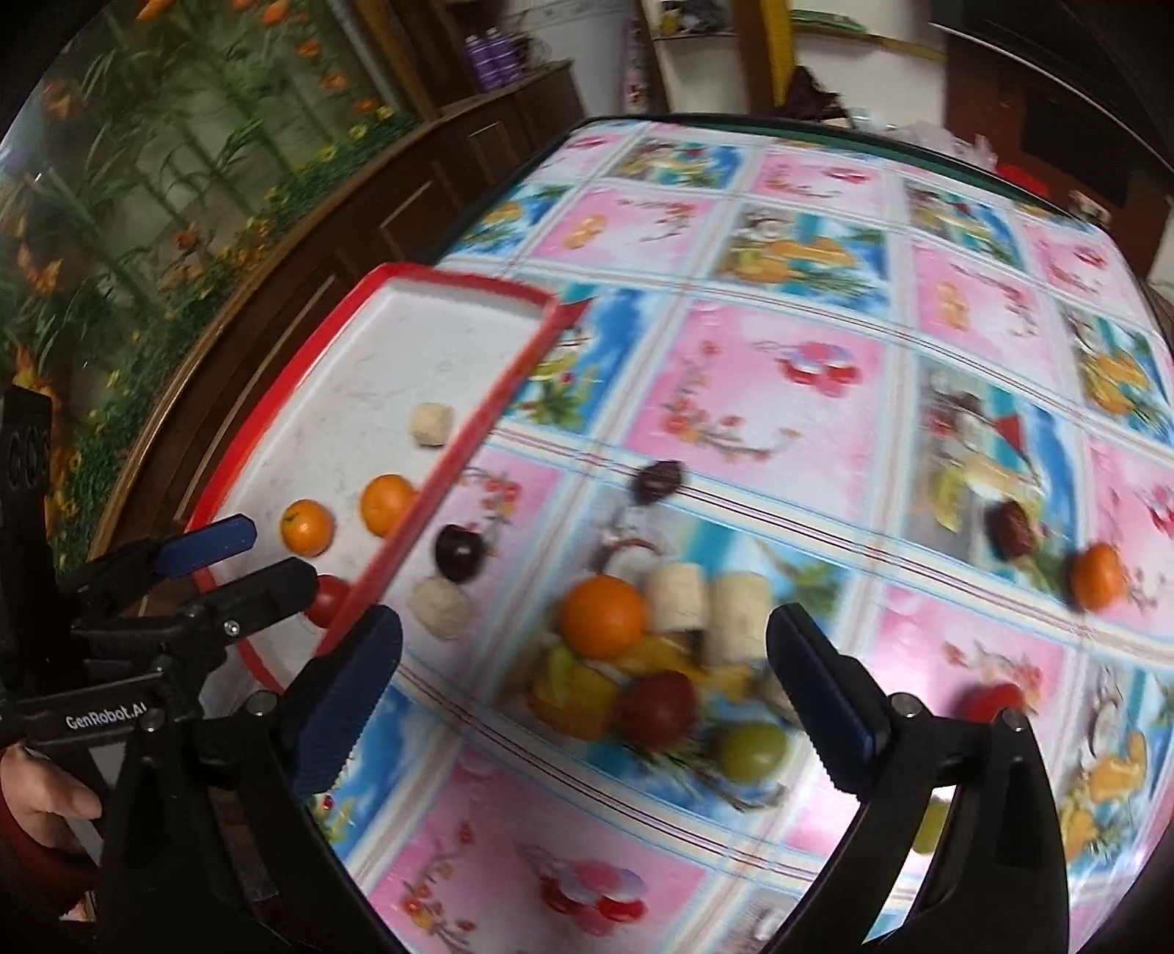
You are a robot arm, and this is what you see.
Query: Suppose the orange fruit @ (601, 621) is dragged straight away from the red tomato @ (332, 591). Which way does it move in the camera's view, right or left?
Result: Right
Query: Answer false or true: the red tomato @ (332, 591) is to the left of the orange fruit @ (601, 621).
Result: True
